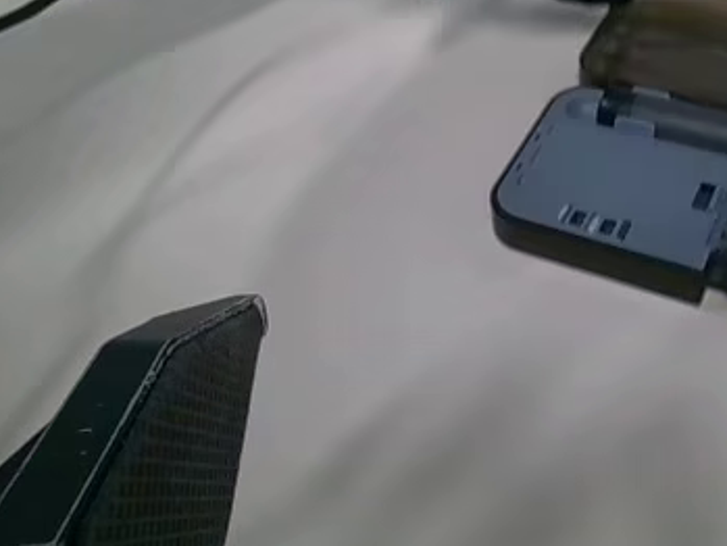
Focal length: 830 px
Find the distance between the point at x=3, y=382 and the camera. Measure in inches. roughly 11.3 in
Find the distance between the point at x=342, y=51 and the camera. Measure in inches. roughly 15.2 in
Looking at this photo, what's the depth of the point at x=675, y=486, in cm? roughly 21.7 cm
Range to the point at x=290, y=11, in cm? roughly 41.5 cm
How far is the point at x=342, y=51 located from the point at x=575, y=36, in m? roughly 0.107 m
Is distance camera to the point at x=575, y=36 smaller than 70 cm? yes
